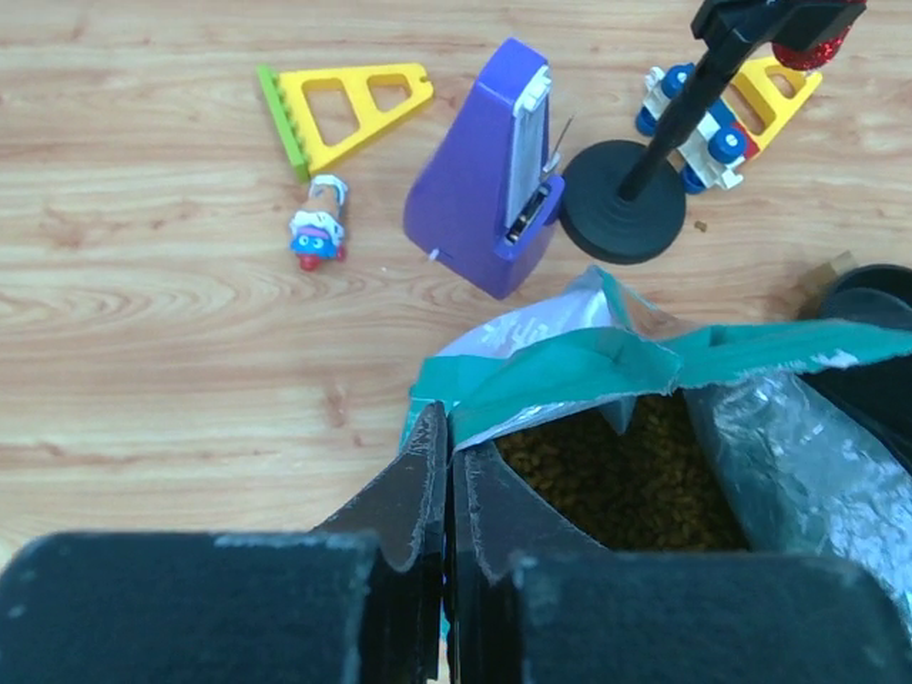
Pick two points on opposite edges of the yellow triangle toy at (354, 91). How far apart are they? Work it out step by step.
True span ~ 13.3 cm
Endpoints: (277, 126), (418, 64)
Span in pixels = sqrt((418 - 277)**2 + (126 - 64)**2) = 154 px
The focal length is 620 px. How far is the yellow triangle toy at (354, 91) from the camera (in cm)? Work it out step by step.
Distance = focal length * true span / span in pixels = 620 * 13.3 / 154 = 53.5 cm
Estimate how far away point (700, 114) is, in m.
0.388
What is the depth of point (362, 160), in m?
0.522
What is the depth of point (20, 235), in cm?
48.8
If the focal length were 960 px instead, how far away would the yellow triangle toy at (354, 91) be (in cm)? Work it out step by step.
Distance = focal length * true span / span in pixels = 960 * 13.3 / 154 = 82.9 cm
